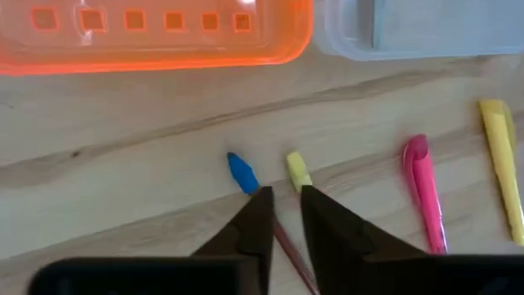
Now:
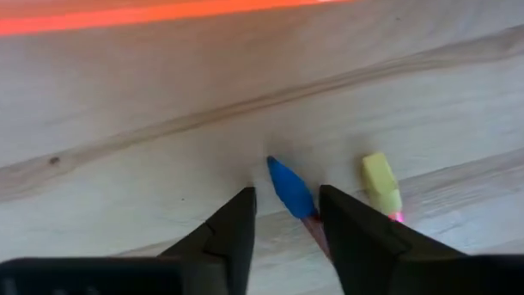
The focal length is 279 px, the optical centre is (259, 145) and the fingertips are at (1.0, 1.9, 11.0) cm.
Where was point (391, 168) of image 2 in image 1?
[303, 161]
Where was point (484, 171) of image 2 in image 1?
[360, 166]
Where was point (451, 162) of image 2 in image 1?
[339, 159]
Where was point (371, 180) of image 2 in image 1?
[292, 169]
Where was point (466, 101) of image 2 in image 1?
[343, 122]
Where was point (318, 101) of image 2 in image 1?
[257, 118]
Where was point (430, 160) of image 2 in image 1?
[328, 158]
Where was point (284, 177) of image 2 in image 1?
[240, 167]
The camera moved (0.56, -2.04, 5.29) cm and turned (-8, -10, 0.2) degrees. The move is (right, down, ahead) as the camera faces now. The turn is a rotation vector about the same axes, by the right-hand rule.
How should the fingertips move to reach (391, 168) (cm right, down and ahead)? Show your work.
In image 1: (303, 161)
Lens distortion: small
Without the rotation = (303, 161) rotated by (8, 10, -0.2) degrees = (355, 121)
Disparity in y = 121 - 168 = -47 px
Pixels from centre = 121 - 145 = -24 px
Depth = (focal length * move down - pixels from centre * move ahead) / disparity = (279 * (-2.04) - (-24) * 5.29) / (-47) = (-569.16 - (-126.96)) / (-47) = -442.2 / (-47) = 9.4 cm
Right of the camera = (x - centre x) * depth / focal length = (391 - 259) * 9.4 / 279 = 4.4 cm
Down from the camera = (y - centre y) * depth / focal length = (168 - 145) * 9.4 / 279 = 0.8 cm
From the fingertips = (right, down, depth) - fingertips = (4.4, 0.8, 9.4) - (1.0, 1.9, 11.0) = (3.4, -1.1, -1.6) cm
Would closing now pinch that exact spot? maybe
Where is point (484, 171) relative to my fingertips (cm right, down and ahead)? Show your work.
In image 1: (360, 166)
Lens distortion: small
Without the rotation = (360, 166) rotated by (8, 10, -0.2) degrees = (419, 127)
Disparity in x = 419 - 484 = -65 px
Pixels from centre = 419 - 259 = 160 px
Depth = (focal length * move right - pixels from centre * move ahead) / disparity = (279 * 0.56 - 160 * 5.29) / (-65) = (156.24 - 846.4) / (-65) = -690.16 / (-65) = 10.6 cm
Right of the camera ≈ 8.7 cm
Down from the camera ≈ 1.0 cm
From the fingertips = (right, down, depth) - fingertips = (8.7, 1.0, 10.6) - (1.0, 1.9, 11.0) = (7.7, -0.9, -0.4) cm
Would closing now pinch that exact spot? no
